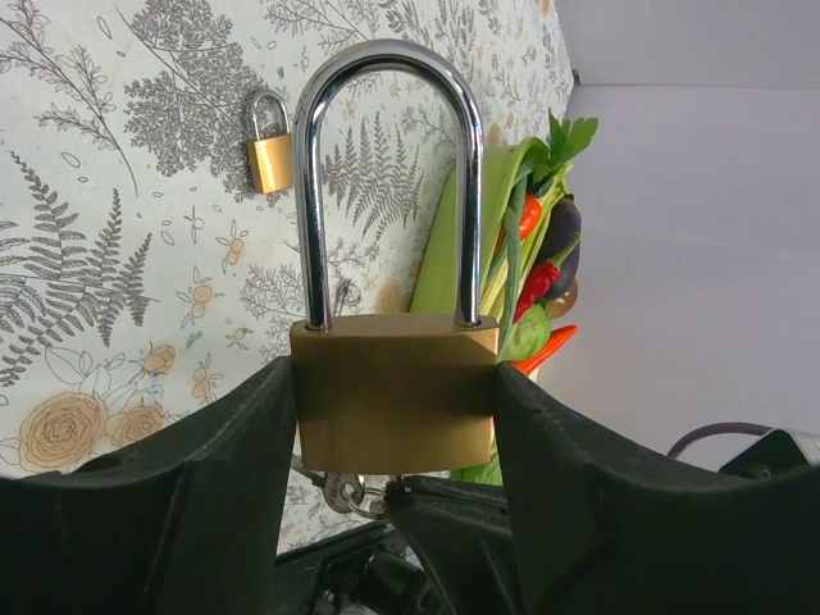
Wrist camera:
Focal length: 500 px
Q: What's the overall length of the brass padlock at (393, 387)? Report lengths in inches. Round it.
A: 5 inches
